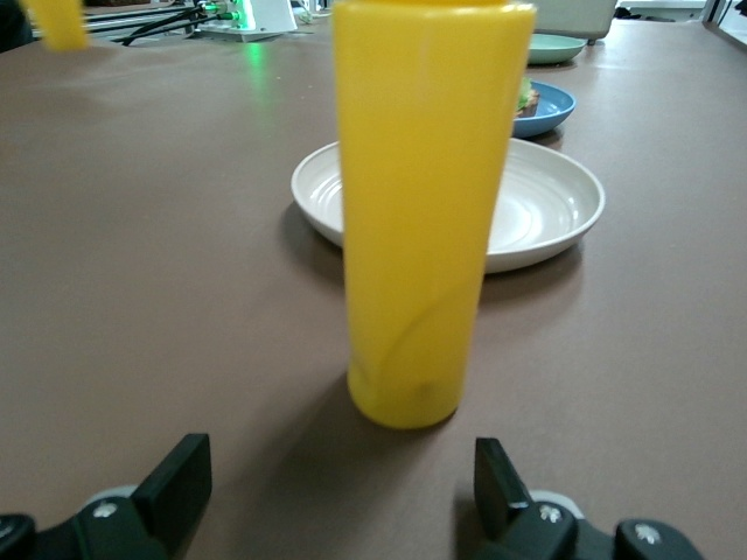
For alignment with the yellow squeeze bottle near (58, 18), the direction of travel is left.
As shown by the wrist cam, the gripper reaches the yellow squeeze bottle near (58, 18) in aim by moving up.
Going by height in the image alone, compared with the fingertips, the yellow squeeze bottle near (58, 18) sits higher.
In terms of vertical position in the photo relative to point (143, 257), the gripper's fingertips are further down.
